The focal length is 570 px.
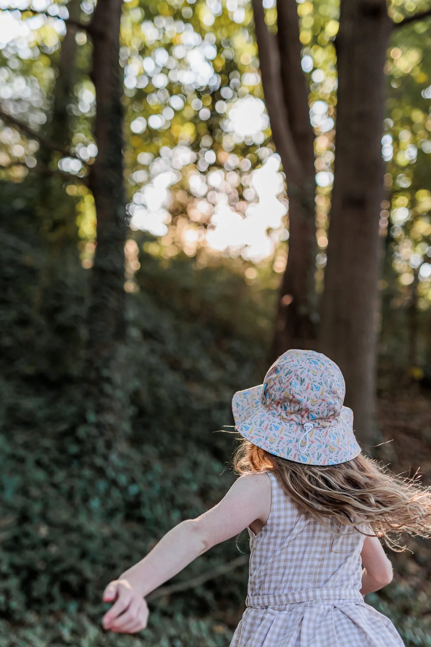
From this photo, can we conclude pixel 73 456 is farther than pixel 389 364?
No

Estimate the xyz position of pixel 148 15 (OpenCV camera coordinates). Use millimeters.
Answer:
(-988, -4535, 8479)

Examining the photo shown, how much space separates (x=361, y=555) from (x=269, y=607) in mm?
480

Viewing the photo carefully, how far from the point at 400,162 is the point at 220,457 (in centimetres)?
547

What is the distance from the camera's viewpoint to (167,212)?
9.83 m

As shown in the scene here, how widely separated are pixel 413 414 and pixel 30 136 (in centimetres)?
732

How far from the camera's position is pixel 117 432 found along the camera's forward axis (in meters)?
6.21

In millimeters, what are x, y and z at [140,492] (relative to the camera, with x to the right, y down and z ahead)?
(-759, 1718, 5832)

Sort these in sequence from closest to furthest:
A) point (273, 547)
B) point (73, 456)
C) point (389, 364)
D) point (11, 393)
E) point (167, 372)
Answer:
point (273, 547)
point (73, 456)
point (11, 393)
point (167, 372)
point (389, 364)

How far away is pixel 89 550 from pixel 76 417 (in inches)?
72.4

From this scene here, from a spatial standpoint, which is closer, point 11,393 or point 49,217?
point 11,393

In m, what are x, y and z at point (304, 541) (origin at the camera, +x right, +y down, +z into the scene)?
(0.29, 0.71, 1.87)

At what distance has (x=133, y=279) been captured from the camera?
10.8 m

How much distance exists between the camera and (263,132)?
8077mm

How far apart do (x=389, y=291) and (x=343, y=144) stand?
6.80 m

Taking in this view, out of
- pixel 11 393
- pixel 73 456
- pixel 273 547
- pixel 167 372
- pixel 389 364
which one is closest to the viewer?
pixel 273 547

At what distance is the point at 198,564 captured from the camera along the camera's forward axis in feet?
16.5

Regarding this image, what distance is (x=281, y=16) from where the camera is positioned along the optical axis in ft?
21.6

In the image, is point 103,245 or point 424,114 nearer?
point 103,245

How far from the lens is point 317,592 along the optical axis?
184 centimetres

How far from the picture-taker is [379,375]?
10928 mm

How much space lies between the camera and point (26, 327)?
8.28 m

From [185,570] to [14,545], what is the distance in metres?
1.43
